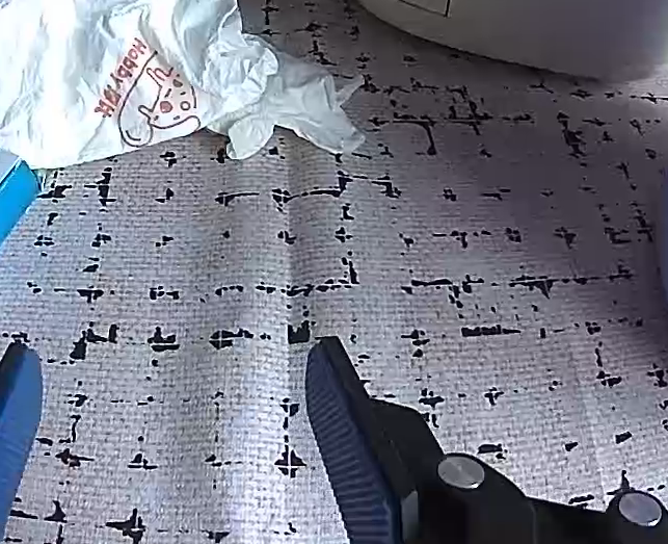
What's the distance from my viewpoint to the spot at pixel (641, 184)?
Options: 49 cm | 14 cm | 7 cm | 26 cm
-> 26 cm
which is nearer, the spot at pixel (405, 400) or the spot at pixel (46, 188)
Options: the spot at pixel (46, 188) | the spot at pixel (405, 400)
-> the spot at pixel (405, 400)
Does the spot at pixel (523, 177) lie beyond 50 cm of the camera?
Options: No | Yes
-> No
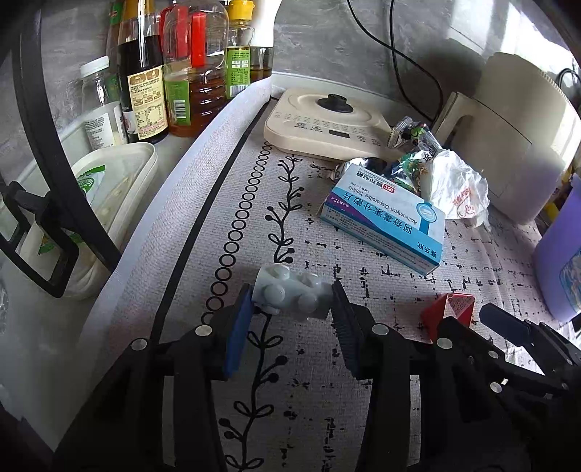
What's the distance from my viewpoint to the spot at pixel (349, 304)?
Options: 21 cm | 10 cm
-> 10 cm
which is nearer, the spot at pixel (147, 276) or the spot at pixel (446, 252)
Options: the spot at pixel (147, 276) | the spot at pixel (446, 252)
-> the spot at pixel (147, 276)
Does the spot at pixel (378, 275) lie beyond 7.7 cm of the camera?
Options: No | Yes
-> Yes
